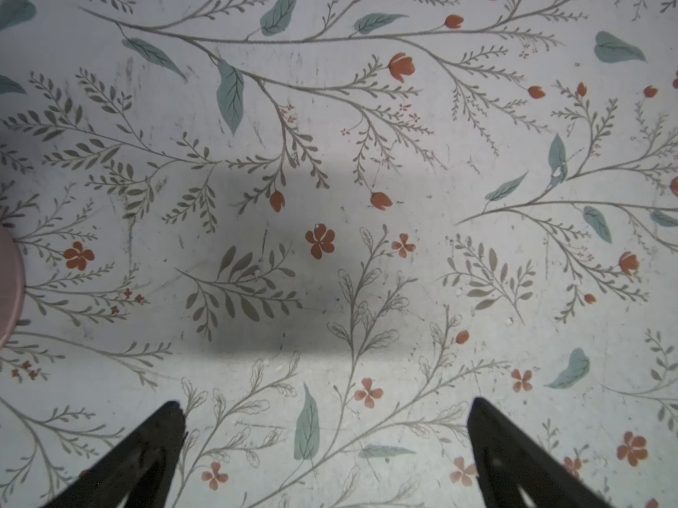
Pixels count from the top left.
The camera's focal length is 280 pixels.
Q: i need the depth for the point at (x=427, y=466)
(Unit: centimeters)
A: About 15.2 centimeters.
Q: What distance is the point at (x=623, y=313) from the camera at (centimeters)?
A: About 16.9 centimeters.
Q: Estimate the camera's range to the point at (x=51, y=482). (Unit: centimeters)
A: About 13.3 centimeters.
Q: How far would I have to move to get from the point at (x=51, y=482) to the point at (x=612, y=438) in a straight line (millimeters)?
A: About 293 millimeters.
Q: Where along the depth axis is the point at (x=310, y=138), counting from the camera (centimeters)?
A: About 15.9 centimeters.
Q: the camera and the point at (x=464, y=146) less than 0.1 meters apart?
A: No.
